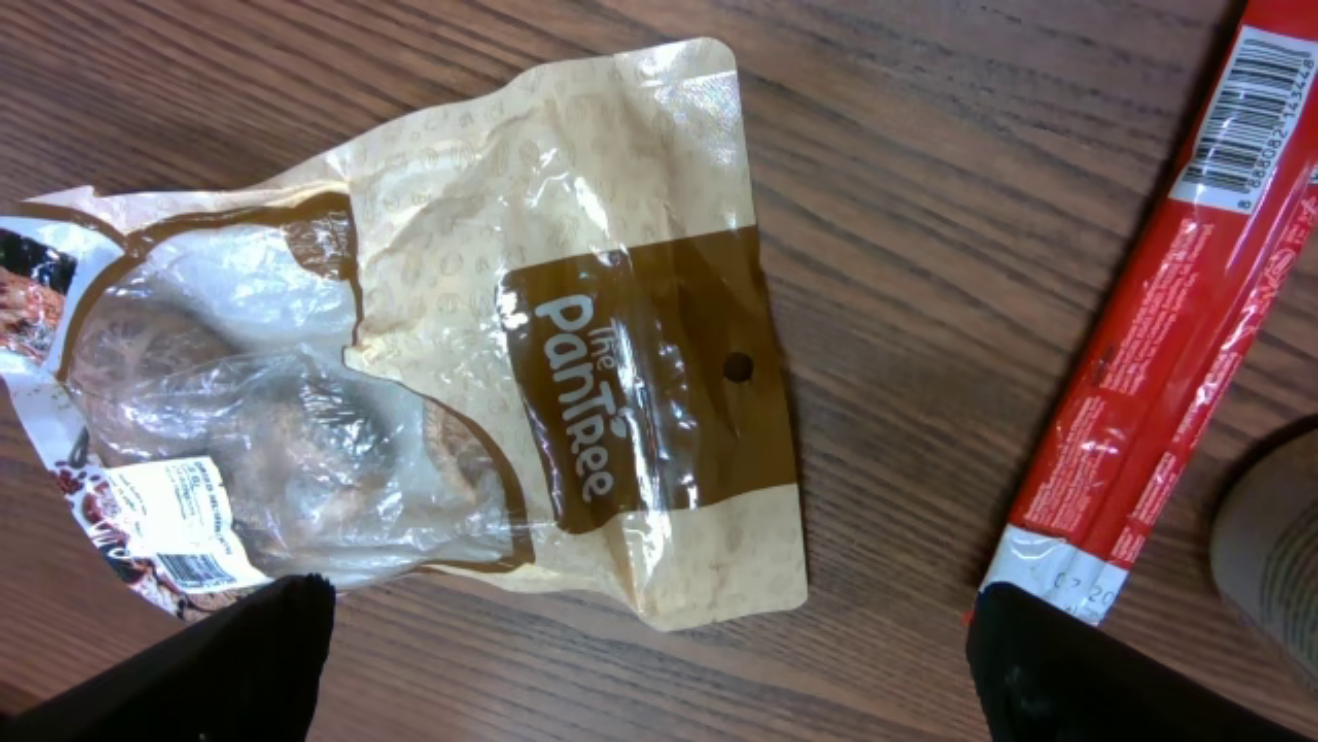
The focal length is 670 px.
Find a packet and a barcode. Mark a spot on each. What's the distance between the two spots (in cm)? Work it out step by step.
Packet: pixel (1228, 227), depth ≈ 13.6 cm
Barcode: pixel (1265, 83), depth ≈ 12.8 cm
Offset across the image ≈ 2.6 cm
Depth offset = 13.6 - 12.8 = 0.8 cm
Straight-line distance = √(offset across the image² + depth offset²) = √(2.6² + 0.8²) = 2.7 cm
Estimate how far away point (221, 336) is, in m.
0.184
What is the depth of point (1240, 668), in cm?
17.7
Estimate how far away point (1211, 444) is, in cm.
16.0
